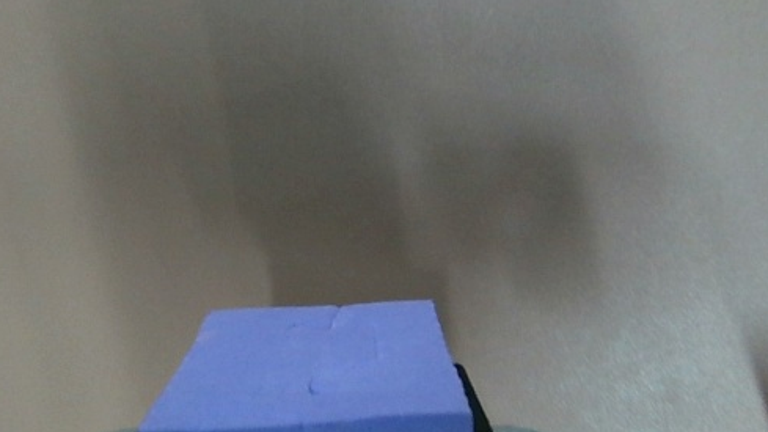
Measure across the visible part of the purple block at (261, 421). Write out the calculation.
True size ≈ 6.3 cm
Endpoints: (145, 421), (471, 421)
Size in pixels = 471 − 145 = 326 px
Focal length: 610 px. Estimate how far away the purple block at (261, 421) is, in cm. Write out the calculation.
Distance = focal length × true size / size in pixels = 610 × 6.3 / 326 = 11.8 cm
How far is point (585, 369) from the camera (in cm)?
20.6
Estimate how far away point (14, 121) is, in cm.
27.6
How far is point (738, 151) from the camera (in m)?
0.19
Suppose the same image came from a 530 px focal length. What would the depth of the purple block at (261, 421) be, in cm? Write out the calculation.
Distance = focal length × true size / size in pixels = 530 × 6.3 / 326 = 10.2 cm
